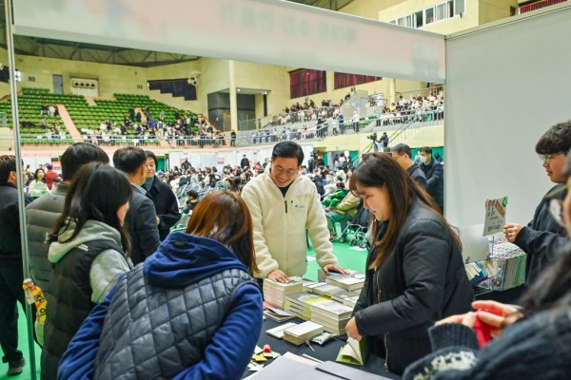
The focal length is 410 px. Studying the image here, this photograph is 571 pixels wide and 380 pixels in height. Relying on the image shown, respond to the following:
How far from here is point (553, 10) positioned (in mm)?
2672

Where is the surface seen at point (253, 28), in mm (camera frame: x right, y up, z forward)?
(-171, 865, 2180)

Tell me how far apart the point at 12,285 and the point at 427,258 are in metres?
2.59

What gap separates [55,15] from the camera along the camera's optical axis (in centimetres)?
167

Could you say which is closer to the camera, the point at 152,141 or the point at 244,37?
the point at 244,37

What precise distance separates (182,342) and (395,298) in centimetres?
69

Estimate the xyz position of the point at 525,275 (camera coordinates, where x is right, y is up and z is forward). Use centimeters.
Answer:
(128, -46, 216)

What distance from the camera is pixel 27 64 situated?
23281 mm

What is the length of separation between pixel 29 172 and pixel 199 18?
41.3 ft

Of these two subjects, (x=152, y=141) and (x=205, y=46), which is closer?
(x=205, y=46)

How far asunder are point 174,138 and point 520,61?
58.6 feet

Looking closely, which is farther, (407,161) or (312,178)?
(312,178)

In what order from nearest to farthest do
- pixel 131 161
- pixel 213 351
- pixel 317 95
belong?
1. pixel 213 351
2. pixel 131 161
3. pixel 317 95

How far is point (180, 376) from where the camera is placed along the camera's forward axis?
0.86 m

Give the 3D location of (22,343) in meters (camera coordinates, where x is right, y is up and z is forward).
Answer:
(-2.07, -1.21, 3.19)

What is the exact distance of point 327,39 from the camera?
2.44 metres

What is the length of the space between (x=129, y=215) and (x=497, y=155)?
2659 millimetres

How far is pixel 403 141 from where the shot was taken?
1386cm

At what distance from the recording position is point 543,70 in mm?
2795

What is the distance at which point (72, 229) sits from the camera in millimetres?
1356

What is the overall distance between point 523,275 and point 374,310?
1.66 metres

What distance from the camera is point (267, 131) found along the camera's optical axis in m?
22.8

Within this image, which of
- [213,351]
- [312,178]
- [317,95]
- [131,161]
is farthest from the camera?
[317,95]
